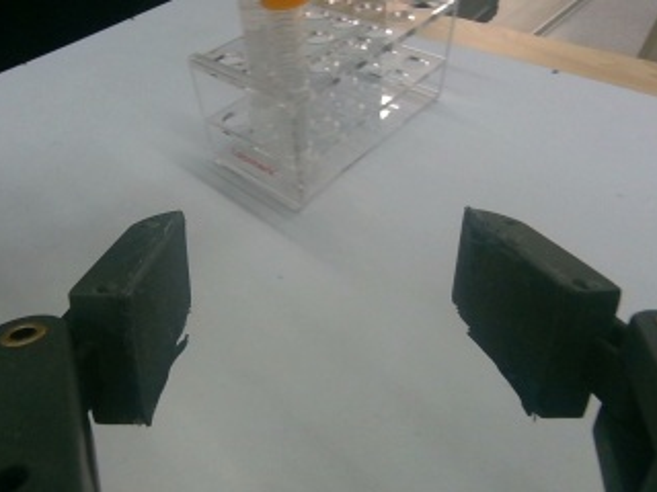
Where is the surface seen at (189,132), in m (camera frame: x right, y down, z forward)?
(-0.102, -0.084, 0.319)

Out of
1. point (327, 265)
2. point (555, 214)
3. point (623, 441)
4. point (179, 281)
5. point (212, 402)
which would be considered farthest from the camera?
point (555, 214)

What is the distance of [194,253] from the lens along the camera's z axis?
242 millimetres

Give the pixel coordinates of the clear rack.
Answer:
[339, 97]

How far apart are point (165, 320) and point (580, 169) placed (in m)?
0.277

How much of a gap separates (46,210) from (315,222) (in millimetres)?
171

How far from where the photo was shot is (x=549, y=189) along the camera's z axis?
0.272 metres

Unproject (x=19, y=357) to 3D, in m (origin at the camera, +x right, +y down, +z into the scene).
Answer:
(-0.045, 0.016, 0.060)

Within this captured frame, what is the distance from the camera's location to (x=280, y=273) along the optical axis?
0.762ft

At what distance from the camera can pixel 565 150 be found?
0.970 feet

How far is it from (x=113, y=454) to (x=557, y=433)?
6.88 inches

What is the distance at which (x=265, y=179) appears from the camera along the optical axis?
0.265 m

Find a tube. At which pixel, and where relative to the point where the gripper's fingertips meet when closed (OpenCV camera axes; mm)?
(276, 93), offset (-25, -83, 104)

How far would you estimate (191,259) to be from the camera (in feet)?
0.785

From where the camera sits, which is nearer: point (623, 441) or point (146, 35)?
point (623, 441)

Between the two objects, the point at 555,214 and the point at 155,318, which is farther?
the point at 555,214

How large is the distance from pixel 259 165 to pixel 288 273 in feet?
0.234

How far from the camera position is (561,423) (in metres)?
0.181

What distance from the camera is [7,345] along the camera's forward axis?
0.063 m
